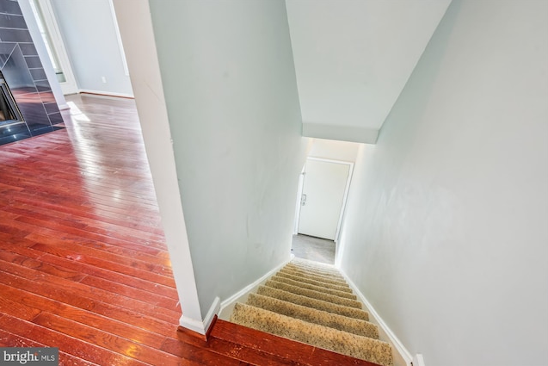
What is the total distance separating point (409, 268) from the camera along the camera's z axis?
4.26 ft

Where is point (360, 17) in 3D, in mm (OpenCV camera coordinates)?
(529, -1006, 1504)

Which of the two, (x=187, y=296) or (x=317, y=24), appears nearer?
(x=187, y=296)

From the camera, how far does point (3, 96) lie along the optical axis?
327cm

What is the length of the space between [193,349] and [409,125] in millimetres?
1820

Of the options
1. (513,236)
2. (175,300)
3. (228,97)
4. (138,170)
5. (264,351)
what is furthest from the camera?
(138,170)

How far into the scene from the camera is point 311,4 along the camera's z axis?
4.96ft

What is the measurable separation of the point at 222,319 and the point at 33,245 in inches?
57.2

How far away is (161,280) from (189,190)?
96 cm

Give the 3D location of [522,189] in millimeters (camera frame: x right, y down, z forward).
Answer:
(693, 19, 687)

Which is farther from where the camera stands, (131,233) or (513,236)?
(131,233)

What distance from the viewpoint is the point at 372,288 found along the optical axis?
1.92m

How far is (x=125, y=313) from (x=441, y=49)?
7.13 feet

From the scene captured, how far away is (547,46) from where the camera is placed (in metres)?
0.66

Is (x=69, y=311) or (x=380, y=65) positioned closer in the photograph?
(x=69, y=311)

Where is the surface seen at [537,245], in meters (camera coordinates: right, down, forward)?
(0.67, 0.16, 0.63)

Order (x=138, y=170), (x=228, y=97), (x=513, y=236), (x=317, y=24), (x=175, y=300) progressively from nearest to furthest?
(x=513, y=236), (x=228, y=97), (x=175, y=300), (x=317, y=24), (x=138, y=170)

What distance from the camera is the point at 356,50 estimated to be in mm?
1724

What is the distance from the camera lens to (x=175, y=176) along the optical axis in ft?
2.52

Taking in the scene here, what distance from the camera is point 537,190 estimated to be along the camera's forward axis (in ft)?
2.12

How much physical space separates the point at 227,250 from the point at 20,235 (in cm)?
164

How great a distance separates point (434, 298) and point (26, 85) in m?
5.12

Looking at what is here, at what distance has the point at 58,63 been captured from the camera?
5.58m
